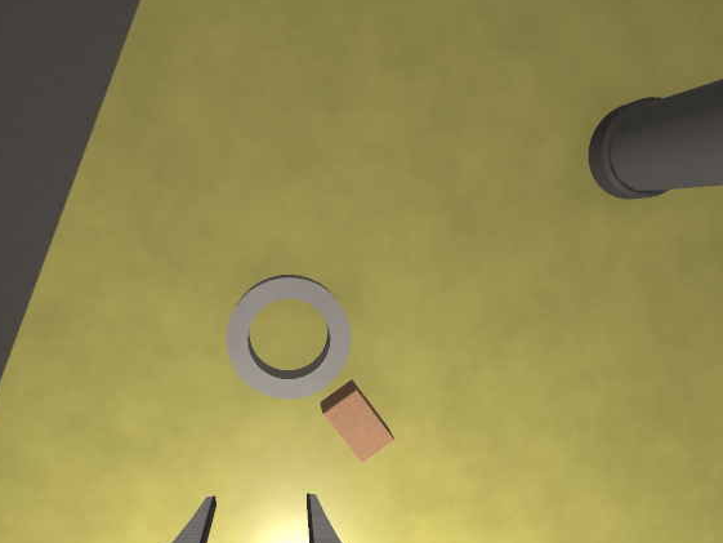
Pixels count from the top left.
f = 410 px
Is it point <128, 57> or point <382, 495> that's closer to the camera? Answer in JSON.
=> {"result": "point <128, 57>"}
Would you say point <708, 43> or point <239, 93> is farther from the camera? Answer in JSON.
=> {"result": "point <708, 43>"}
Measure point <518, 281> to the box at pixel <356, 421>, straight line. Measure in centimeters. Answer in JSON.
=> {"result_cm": 21.0}
